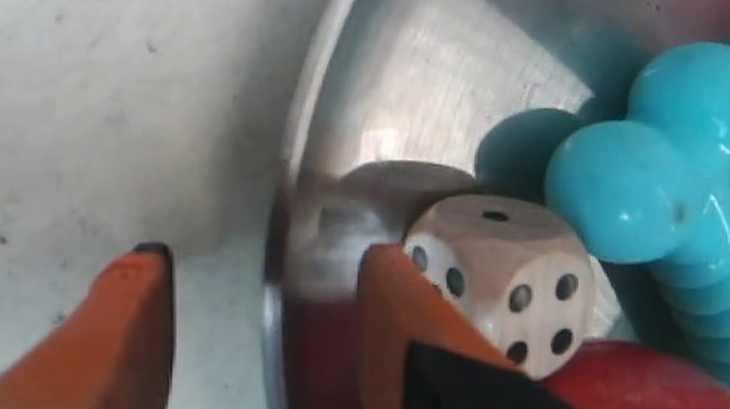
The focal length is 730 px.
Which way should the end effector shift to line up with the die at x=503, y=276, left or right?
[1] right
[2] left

1

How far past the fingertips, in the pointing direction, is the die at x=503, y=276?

0.010 meters

